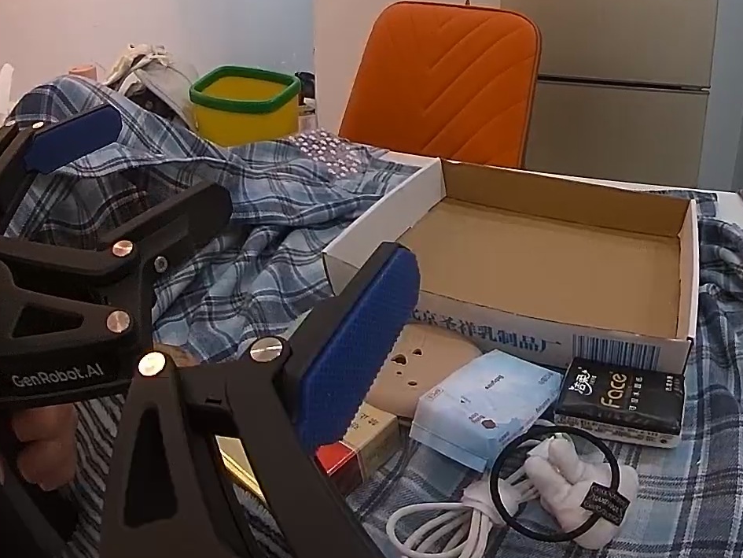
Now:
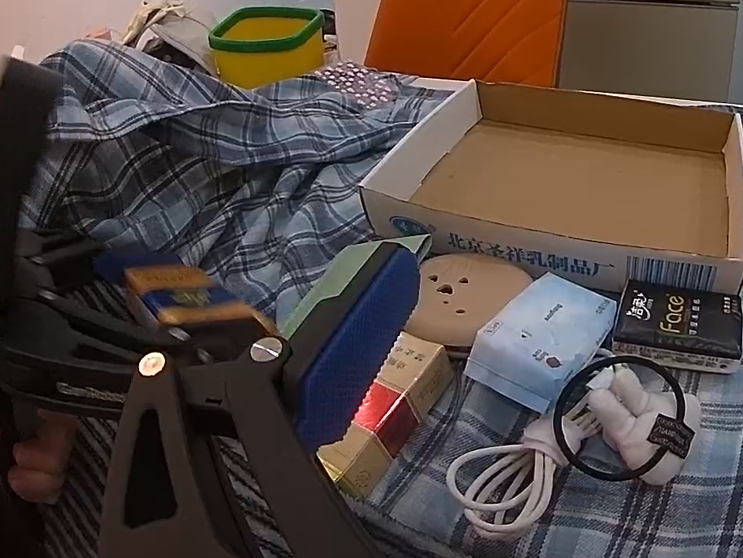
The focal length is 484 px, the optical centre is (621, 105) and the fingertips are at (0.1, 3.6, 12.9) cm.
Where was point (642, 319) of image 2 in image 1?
[584, 394]
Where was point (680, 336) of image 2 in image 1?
[620, 411]
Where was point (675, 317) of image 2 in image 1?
[617, 393]
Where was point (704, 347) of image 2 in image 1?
[643, 422]
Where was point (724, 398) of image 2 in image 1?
[664, 471]
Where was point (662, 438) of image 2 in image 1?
[596, 505]
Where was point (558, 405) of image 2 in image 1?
[495, 468]
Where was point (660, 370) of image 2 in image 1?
[598, 442]
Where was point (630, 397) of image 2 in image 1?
[565, 465]
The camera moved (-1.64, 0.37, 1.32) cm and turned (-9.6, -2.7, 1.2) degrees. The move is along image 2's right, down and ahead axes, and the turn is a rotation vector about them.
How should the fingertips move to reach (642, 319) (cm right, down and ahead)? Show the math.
Match in image 1: (584, 394)
Lens distortion: too large to triangulate
Depth by eye ≈ 22.3 cm
Right of the camera ≈ 1.0 cm
Down from the camera ≈ 10.6 cm
Offset = (right, down, depth) − fingertips = (1.0, 10.6, 22.3) − (0.1, 3.6, 12.9) = (0.9, 7.0, 9.4) cm
Is that point where the fingertips would close? no
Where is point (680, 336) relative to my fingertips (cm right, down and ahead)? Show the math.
Match in image 1: (620, 411)
Lens distortion: too large to triangulate
Depth by eye ≈ 21.3 cm
Right of the camera ≈ 2.8 cm
Down from the camera ≈ 11.1 cm
Offset = (right, down, depth) − fingertips = (2.8, 11.1, 21.3) − (0.1, 3.6, 12.9) = (2.7, 7.5, 8.4) cm
Is that point where the fingertips would close? no
